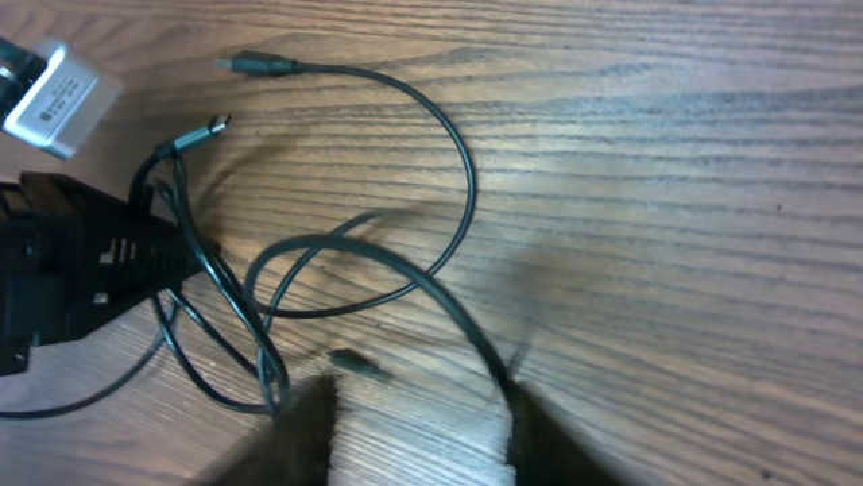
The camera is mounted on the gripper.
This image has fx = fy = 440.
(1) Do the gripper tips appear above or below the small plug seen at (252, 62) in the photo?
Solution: Below.
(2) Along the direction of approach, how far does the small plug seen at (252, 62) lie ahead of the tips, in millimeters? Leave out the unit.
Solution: 193
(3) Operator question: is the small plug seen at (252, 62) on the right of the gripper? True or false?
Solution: False.
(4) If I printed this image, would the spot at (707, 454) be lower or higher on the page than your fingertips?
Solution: Lower.
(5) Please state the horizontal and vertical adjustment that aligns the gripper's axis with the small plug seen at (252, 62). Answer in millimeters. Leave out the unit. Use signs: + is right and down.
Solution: (-100, -61)
